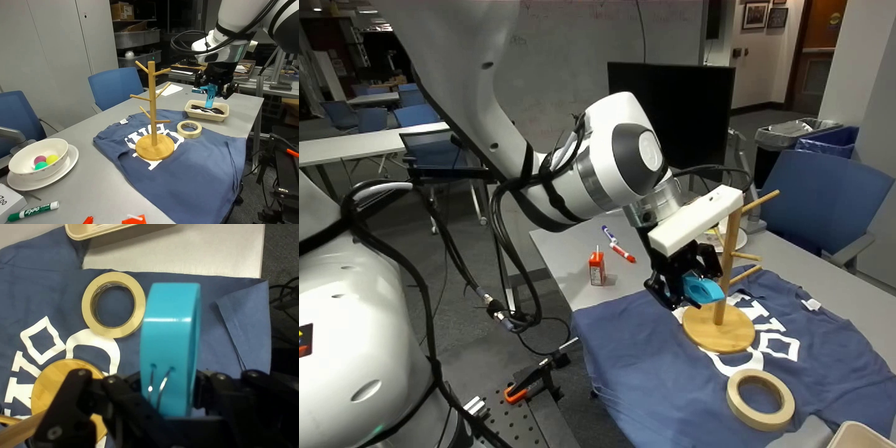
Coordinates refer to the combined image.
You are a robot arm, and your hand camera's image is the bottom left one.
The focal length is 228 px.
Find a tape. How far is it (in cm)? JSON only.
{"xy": [114, 331], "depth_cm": 37.6}
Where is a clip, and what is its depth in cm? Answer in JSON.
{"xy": [166, 345], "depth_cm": 11.6}
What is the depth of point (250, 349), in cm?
34.6
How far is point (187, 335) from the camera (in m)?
0.113
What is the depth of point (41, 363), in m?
0.430
